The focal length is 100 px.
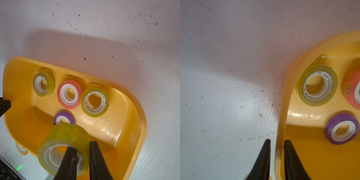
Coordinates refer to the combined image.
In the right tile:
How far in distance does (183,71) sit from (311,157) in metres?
0.21

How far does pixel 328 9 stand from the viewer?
10.9 cm

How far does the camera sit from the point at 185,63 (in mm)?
128

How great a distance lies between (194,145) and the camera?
0.562ft

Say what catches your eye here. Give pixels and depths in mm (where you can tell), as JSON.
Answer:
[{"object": "clear roll", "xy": [301, 88]}, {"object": "red roll", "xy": [351, 93], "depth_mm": 125}, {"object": "purple roll", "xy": [329, 129], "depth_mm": 156}, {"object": "storage box", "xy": [279, 155], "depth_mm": 84}]

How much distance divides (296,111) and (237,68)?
0.10m

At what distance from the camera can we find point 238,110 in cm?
15.1

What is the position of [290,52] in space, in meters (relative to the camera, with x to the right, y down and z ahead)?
(0.026, -0.044, 0.124)

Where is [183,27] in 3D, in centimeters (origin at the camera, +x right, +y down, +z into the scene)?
(-9.4, -6.4, 11.5)

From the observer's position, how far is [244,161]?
7.35 inches

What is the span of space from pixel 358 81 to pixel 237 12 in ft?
0.53

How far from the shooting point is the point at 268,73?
133mm

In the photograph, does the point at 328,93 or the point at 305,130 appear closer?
the point at 328,93

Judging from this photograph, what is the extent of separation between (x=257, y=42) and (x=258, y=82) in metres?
0.05

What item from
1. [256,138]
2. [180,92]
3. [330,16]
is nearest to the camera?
[330,16]

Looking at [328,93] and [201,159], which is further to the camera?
[201,159]

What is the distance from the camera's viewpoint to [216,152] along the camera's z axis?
0.584ft

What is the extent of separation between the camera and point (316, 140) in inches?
6.60
